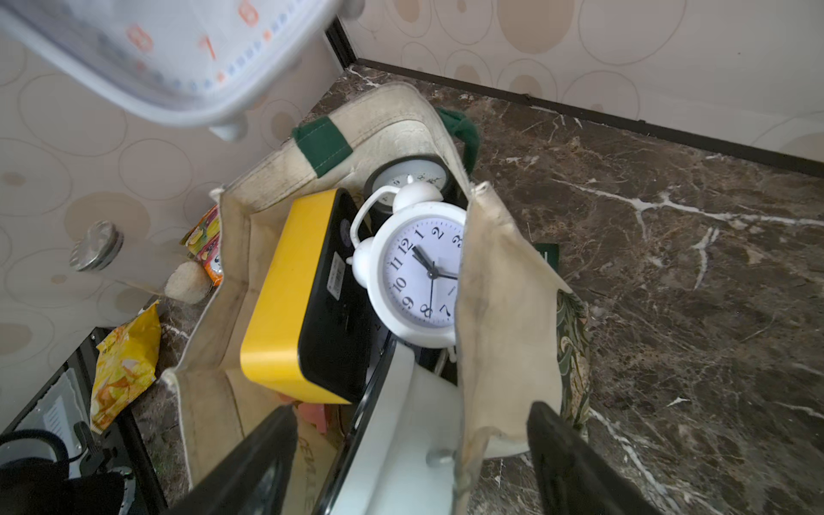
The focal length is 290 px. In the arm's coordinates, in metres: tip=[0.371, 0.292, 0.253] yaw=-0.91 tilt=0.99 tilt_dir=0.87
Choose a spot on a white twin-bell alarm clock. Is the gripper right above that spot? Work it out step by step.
White twin-bell alarm clock: pixel (419, 272)
Spot straight below the gripper: (443, 420)
Offset right in the image ≈ -0.015 m
Offset up in the image ≈ 0.080 m
Image right, in the arm's axes = (cos(yaw), sin(yaw)) = (cos(-0.91), sin(-0.91)) = (0.614, -0.790)
Image up, in the arm's axes = (-sin(yaw), cos(yaw)) = (0.790, 0.614)
Move = offset right × image right + offset up × image up = -0.015 × (0.614, -0.790) + 0.080 × (0.790, 0.614) = (0.054, 0.061) m
Goal = tip + move = (0.371, 0.292) + (0.054, 0.061) = (0.425, 0.353) m
Distance to move = √(0.054² + 0.061²) = 0.081 m
Lined up (within 0.02 m)? 0.081 ≥ 0.02, so no
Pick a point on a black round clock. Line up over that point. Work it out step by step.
Black round clock: pixel (392, 174)
Spot straight below the gripper: (443, 420)
Offset right in the image ≈ -0.047 m
Offset up in the image ≈ 0.187 m
Image right, in the arm's axes = (cos(yaw), sin(yaw)) = (cos(-0.91), sin(-0.91)) = (0.614, -0.790)
Image up, in the arm's axes = (-sin(yaw), cos(yaw)) = (0.790, 0.614)
Move = offset right × image right + offset up × image up = -0.047 × (0.614, -0.790) + 0.187 × (0.790, 0.614) = (0.119, 0.152) m
Goal = tip + move = (0.371, 0.292) + (0.119, 0.152) = (0.490, 0.444) m
Distance to move = √(0.119² + 0.152²) = 0.193 m
Already lined up (within 0.02 m)? 0.193 ≥ 0.02, so no
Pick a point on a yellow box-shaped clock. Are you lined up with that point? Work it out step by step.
Yellow box-shaped clock: pixel (280, 304)
Spot straight below the gripper: (443, 420)
Offset right in the image ≈ -0.099 m
Offset up in the image ≈ 0.060 m
Image right, in the arm's axes = (cos(yaw), sin(yaw)) = (cos(-0.91), sin(-0.91)) = (0.614, -0.790)
Image up, in the arm's axes = (-sin(yaw), cos(yaw)) = (0.790, 0.614)
Move = offset right × image right + offset up × image up = -0.099 × (0.614, -0.790) + 0.060 × (0.790, 0.614) = (-0.013, 0.115) m
Goal = tip + move = (0.371, 0.292) + (-0.013, 0.115) = (0.358, 0.407) m
Distance to move = √((-0.013)² + 0.115²) = 0.116 m
Lined up (within 0.02 m)? 0.116 ≥ 0.02, so no
